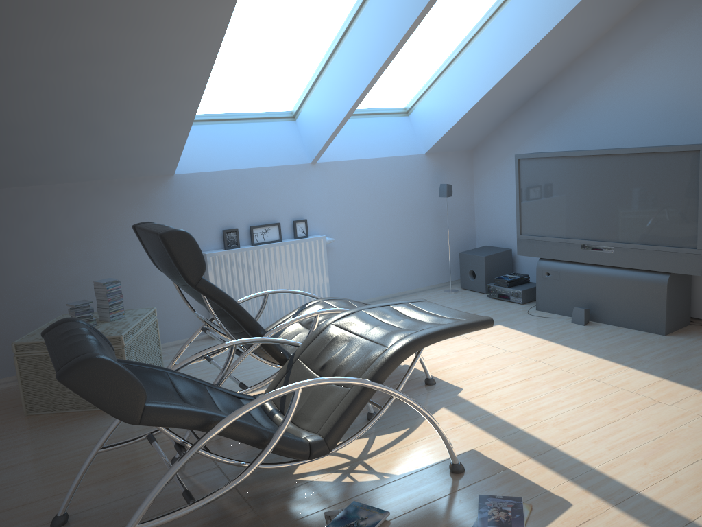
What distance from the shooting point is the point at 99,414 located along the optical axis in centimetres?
402

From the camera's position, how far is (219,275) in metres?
5.44

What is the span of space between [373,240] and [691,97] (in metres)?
3.11

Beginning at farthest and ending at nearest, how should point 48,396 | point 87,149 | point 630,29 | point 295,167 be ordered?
point 295,167
point 630,29
point 87,149
point 48,396

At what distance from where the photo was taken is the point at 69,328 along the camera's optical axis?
8.21 feet

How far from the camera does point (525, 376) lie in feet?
13.5

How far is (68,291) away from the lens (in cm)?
493

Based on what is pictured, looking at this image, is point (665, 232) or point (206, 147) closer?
point (665, 232)

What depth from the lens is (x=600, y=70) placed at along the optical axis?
5.38 metres

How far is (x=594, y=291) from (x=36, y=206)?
15.1ft

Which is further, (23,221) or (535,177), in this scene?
(535,177)

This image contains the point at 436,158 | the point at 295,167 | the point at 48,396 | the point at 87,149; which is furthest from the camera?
the point at 436,158

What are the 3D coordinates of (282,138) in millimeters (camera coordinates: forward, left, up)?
(5893, 661, 1206)

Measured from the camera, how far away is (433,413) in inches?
144

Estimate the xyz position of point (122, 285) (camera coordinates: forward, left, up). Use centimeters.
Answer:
(514, 193, -18)

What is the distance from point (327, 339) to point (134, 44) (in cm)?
208

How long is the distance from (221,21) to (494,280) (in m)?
3.76

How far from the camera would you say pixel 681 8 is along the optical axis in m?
4.69

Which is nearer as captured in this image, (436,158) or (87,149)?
(87,149)

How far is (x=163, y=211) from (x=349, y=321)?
267 cm

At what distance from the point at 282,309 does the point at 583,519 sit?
12.1 feet

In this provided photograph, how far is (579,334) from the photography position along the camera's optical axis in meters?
4.90

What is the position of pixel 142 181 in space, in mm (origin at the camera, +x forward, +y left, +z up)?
(5127, 1761, 691)
